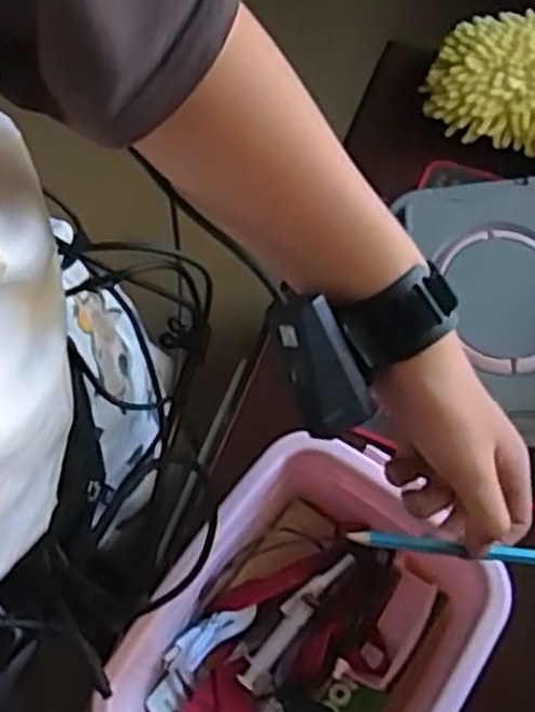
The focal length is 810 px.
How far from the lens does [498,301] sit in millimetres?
718

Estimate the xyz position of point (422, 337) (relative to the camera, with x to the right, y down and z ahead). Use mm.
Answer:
(75, -10, 405)

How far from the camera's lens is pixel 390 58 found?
877mm

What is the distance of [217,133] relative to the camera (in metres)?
0.379

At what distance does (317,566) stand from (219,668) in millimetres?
101

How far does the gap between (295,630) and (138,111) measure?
16.48 inches

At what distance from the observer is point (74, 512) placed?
487 millimetres

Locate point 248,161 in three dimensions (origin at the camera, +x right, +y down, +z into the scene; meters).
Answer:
(-0.010, -0.094, 0.385)

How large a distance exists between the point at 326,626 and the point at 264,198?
0.343 metres

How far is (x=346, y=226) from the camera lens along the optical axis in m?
0.394

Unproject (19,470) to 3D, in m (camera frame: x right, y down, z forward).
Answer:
(-0.116, 0.053, 0.378)

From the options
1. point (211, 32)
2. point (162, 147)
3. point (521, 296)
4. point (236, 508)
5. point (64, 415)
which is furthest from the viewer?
point (521, 296)

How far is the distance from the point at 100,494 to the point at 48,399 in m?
0.123

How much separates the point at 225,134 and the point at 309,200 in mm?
52

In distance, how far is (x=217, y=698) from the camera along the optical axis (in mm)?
597

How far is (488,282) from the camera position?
725mm

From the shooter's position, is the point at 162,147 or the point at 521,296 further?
the point at 521,296

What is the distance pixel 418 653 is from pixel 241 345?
33.2cm

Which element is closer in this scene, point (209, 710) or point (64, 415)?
point (64, 415)

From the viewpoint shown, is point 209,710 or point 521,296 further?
point 521,296

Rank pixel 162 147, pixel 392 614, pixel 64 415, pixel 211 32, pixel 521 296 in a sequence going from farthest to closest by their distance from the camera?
pixel 521 296
pixel 392 614
pixel 64 415
pixel 162 147
pixel 211 32

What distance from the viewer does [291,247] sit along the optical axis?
0.403 meters

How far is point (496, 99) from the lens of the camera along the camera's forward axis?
2.509ft
